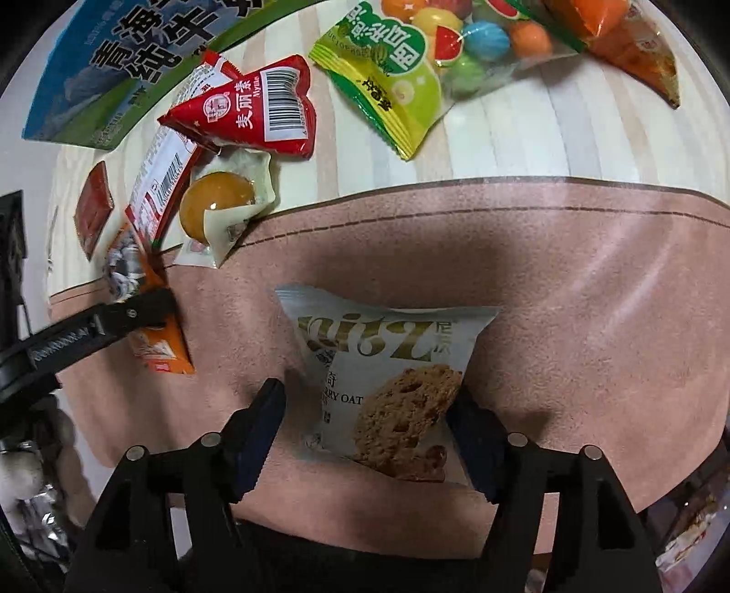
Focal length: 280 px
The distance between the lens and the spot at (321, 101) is 8.5 centimeters.
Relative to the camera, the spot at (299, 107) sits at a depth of 8.2 centimeters.
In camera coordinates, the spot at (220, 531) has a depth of 3.9 centimeters.
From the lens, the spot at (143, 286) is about 13.3 centimeters away.
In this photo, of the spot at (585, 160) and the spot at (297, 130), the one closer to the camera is the spot at (585, 160).
